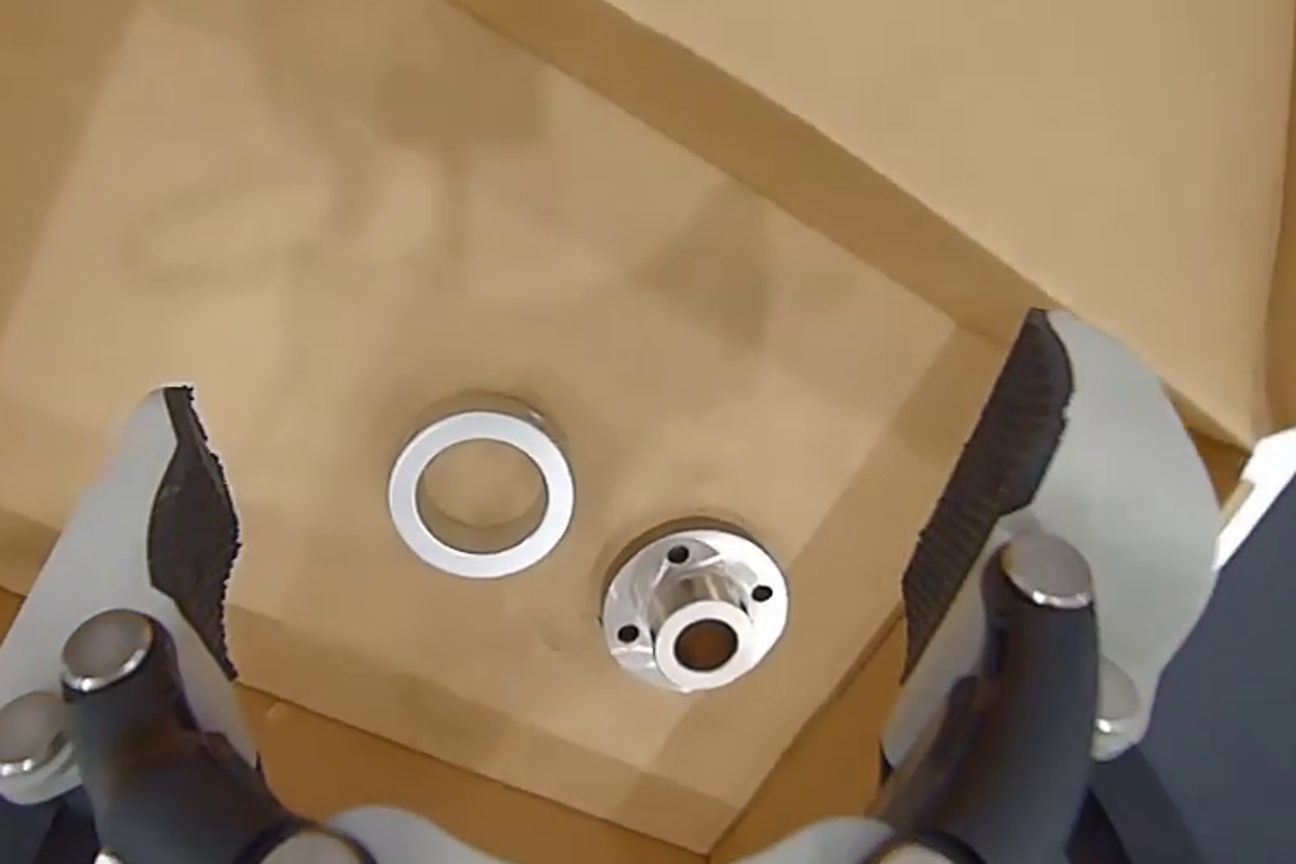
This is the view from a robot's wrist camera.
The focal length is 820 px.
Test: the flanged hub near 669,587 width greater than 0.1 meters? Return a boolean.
false
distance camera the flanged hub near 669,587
The flanged hub near 669,587 sits about 23.8 centimeters away.
